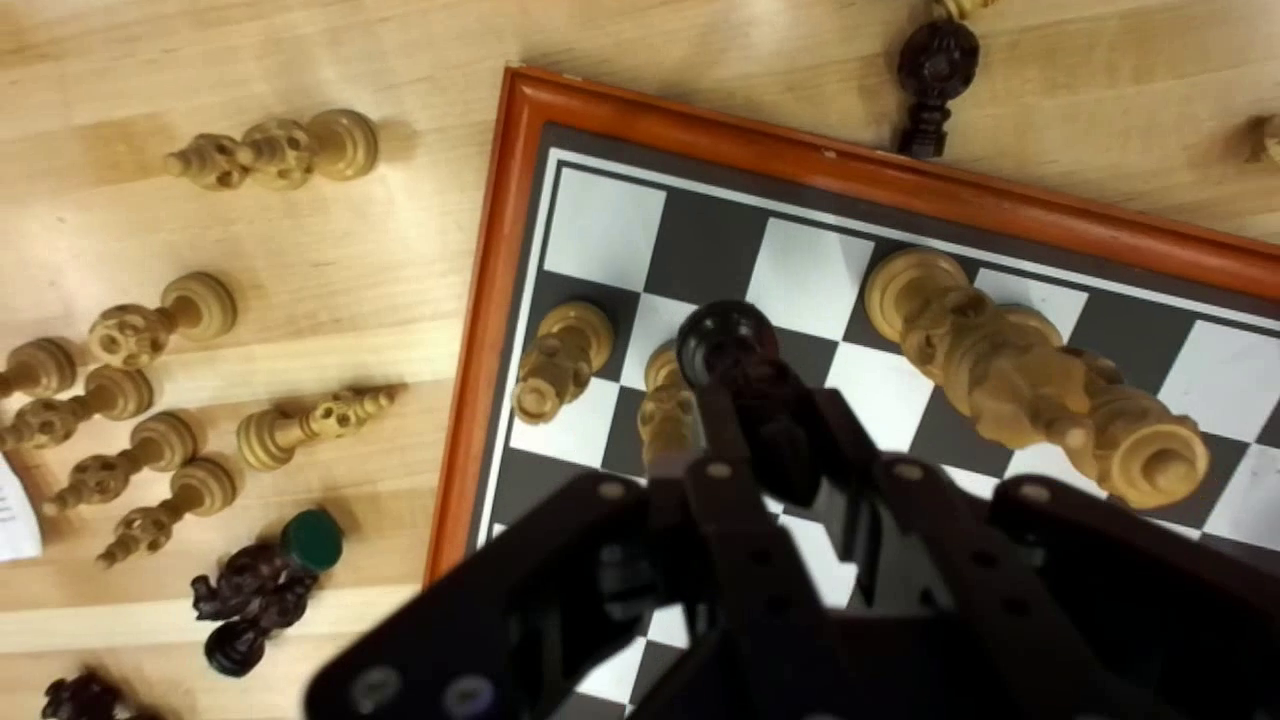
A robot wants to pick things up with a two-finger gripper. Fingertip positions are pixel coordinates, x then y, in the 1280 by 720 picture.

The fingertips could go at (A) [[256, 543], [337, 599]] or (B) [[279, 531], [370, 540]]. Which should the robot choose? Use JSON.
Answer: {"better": "B", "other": "misses"}

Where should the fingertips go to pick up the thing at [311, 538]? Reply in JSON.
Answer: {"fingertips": [[284, 499], [362, 563]]}

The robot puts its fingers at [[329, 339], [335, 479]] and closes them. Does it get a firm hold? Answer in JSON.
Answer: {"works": true}

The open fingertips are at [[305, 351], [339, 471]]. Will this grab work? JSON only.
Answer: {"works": true}

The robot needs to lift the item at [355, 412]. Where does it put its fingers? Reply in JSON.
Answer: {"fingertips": [[312, 372], [343, 451]]}

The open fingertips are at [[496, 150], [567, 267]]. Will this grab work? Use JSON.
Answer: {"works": false, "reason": "misses"}

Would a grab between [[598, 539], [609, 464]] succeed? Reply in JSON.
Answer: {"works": false, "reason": "misses"}

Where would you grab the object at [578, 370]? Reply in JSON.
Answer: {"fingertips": [[526, 316], [589, 421]]}

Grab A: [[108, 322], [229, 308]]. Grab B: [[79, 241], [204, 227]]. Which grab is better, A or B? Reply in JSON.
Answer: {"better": "A", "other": "misses"}

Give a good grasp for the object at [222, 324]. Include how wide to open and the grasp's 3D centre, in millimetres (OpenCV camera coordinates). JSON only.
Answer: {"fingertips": [[145, 270], [196, 372]], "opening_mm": 46, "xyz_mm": [-197, -16, 308]}

